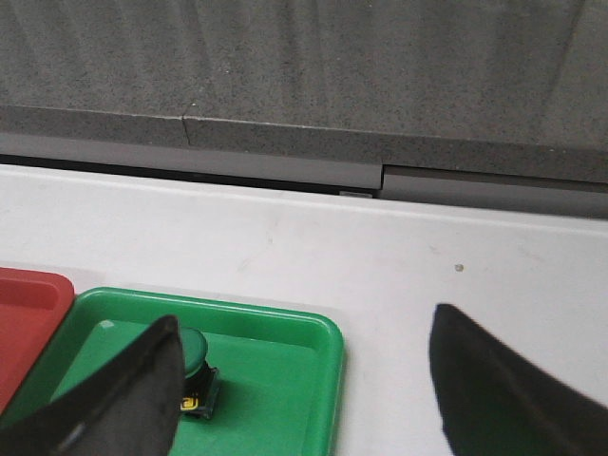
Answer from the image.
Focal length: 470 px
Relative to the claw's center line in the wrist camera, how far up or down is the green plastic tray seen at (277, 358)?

Down by 18.6cm

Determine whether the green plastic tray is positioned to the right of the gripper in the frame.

No

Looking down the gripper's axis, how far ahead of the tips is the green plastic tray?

23.9cm

